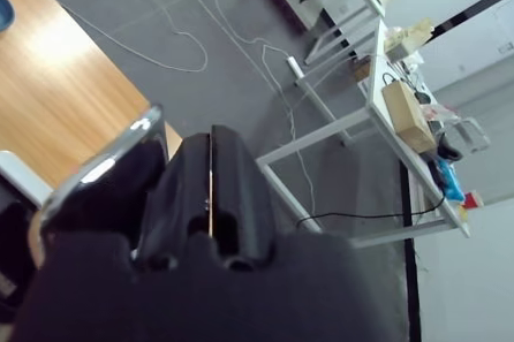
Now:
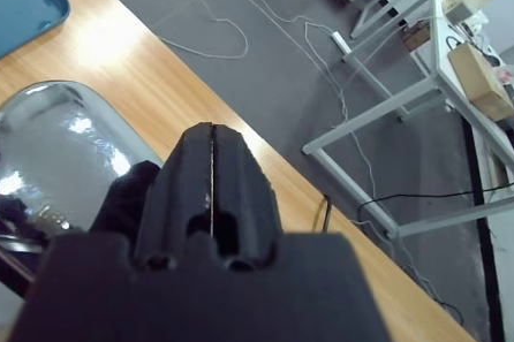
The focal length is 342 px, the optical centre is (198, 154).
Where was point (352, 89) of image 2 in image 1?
[301, 111]
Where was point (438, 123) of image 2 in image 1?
[377, 149]
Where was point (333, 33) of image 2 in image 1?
[289, 58]
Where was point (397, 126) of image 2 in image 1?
[339, 149]
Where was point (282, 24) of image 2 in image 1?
[242, 44]
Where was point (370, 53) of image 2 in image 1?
[319, 79]
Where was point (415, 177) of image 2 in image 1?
[352, 198]
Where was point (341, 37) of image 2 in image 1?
[296, 62]
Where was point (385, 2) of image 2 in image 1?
[339, 34]
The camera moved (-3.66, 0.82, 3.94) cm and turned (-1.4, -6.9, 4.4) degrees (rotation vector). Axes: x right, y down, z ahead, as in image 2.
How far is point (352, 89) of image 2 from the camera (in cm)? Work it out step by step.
In image 1: (301, 111)
Lens distortion: small
Without the rotation = (301, 111) rotated by (1.4, 6.9, -4.4) degrees = (344, 91)
Disparity in x = 344 - 352 = -8 px, too small to triangulate
Estimated depth ≈ 248.1 cm
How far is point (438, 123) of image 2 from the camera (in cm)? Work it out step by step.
In image 1: (377, 149)
Lens distortion: small
Without the rotation = (377, 149) rotated by (1.4, 6.9, -4.4) degrees = (432, 124)
Disparity in x = 432 - 438 = -6 px, too small to triangulate
Estimated depth ≈ 314.4 cm
